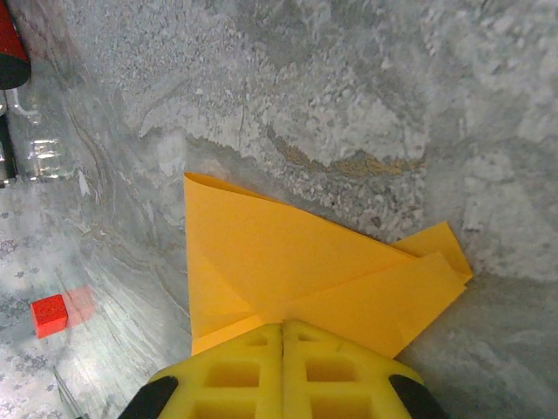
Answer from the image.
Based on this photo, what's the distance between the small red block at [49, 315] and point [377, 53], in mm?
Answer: 448 mm
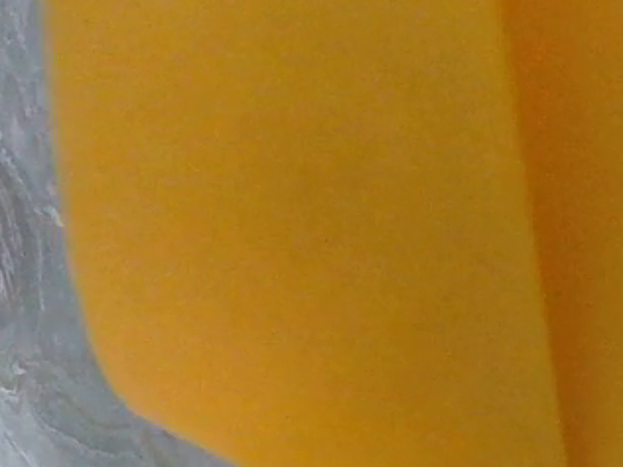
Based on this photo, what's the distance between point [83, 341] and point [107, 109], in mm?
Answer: 55 mm
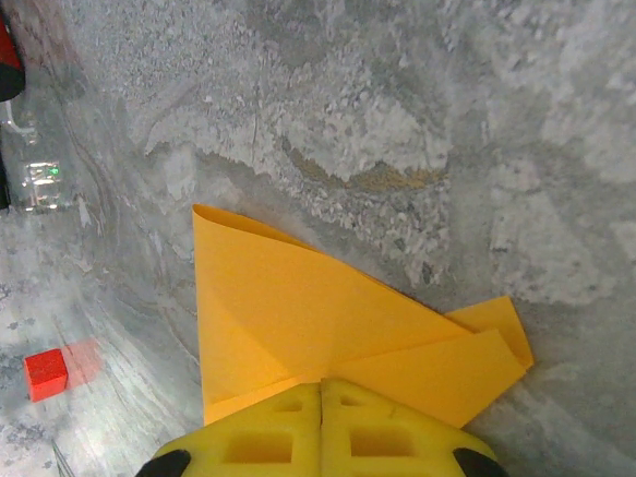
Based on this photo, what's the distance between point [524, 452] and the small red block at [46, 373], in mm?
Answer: 445 mm
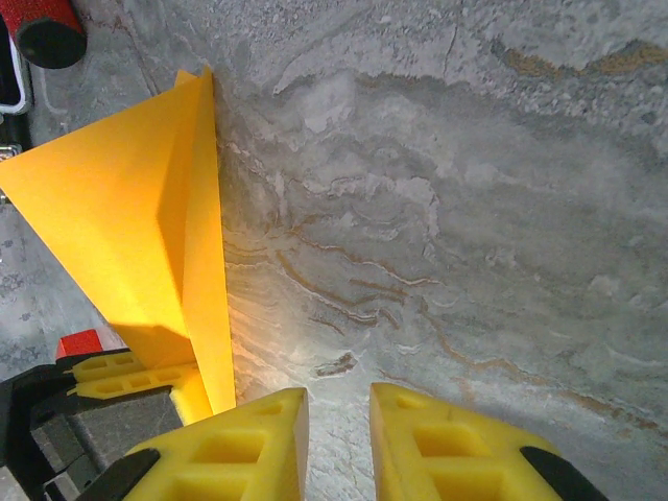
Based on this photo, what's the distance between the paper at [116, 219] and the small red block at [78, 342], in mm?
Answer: 279 mm
